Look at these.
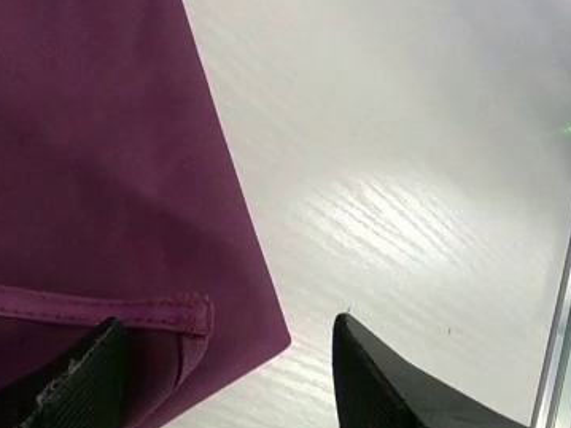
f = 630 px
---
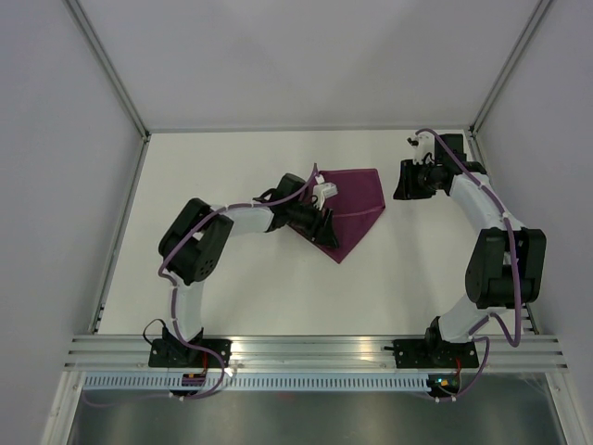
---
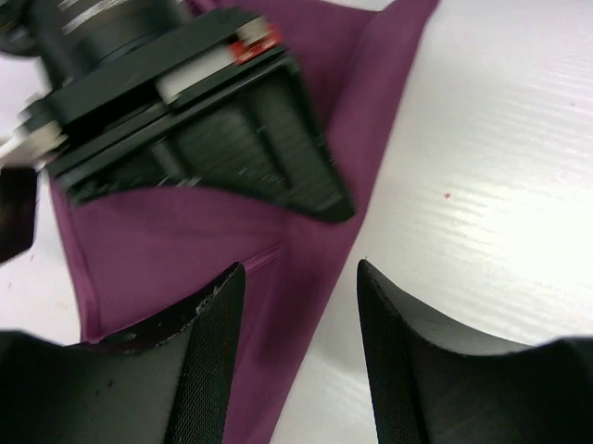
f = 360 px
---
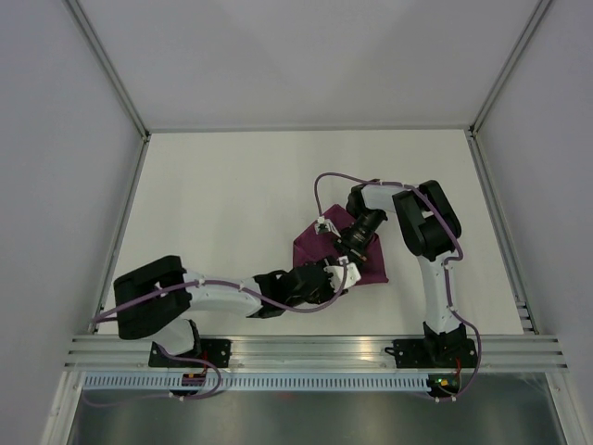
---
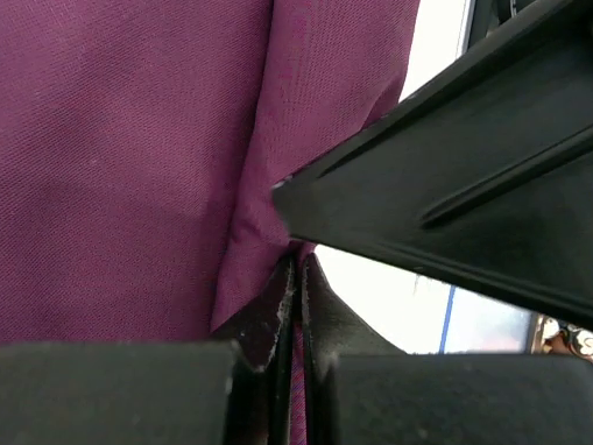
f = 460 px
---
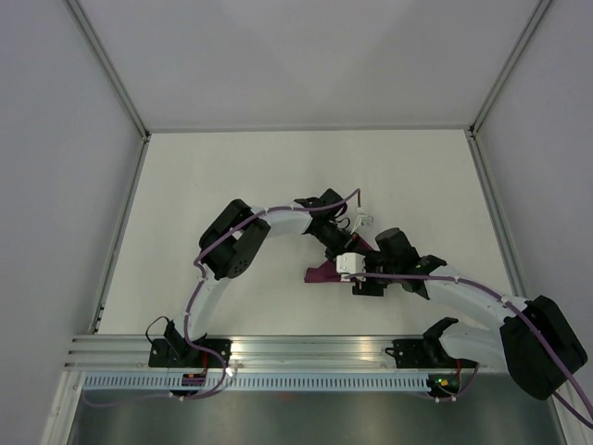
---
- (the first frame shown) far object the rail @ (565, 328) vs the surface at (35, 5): the rail @ (565, 328)
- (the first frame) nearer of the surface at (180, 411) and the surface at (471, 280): the surface at (180, 411)
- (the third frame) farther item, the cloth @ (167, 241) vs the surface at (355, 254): the cloth @ (167, 241)
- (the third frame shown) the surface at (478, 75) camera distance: 19.0 centimeters
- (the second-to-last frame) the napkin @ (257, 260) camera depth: 13.9 centimeters
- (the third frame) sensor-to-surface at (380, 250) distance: 19.5 centimeters
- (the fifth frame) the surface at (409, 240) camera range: 9.6 centimeters
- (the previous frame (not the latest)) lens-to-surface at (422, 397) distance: 3.2 centimeters
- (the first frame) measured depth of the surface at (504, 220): 31.9 centimeters
